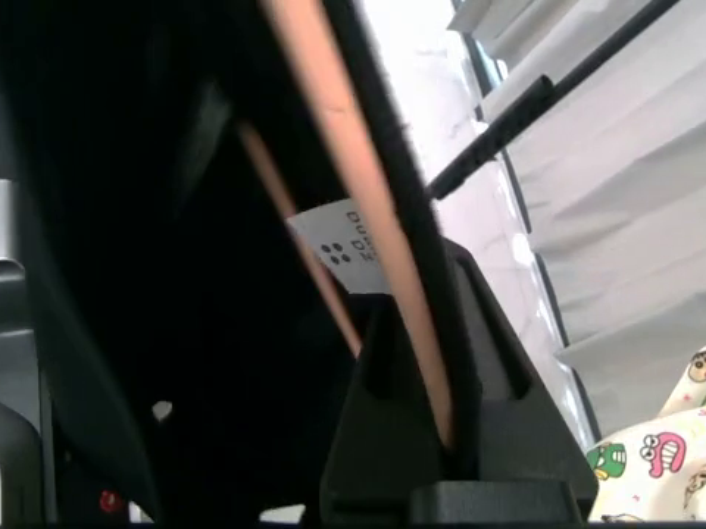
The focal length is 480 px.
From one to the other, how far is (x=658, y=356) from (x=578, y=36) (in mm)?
993

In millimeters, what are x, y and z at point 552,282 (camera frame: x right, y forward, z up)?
(679, 1570, -62)

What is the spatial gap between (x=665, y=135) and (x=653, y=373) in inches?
26.27

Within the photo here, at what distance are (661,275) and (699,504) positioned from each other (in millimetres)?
1031

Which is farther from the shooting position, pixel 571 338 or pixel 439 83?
pixel 439 83

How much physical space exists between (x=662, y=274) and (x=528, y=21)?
100.7 centimetres

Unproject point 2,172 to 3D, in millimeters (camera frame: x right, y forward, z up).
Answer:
(-197, 280, 52)

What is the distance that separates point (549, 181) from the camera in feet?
5.161

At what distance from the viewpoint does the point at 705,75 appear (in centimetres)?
115.1

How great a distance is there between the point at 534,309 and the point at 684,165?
1.967ft

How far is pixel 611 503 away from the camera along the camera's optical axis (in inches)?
19.16

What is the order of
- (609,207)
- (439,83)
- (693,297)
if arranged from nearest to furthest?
(693,297)
(609,207)
(439,83)

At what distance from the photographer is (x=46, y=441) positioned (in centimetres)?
26.2

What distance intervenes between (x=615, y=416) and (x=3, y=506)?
5.017 ft

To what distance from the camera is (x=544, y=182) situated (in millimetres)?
1591

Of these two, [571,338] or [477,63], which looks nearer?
[571,338]

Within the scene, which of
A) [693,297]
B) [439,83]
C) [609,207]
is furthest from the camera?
[439,83]

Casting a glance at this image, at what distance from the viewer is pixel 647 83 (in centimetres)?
129.1

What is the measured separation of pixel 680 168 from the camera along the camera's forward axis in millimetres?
1219

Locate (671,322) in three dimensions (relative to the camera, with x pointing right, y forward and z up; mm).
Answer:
(863, 1220, -157)

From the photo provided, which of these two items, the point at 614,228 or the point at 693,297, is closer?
the point at 693,297

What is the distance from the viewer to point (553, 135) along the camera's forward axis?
1.572 metres

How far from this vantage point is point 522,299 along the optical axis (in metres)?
1.523
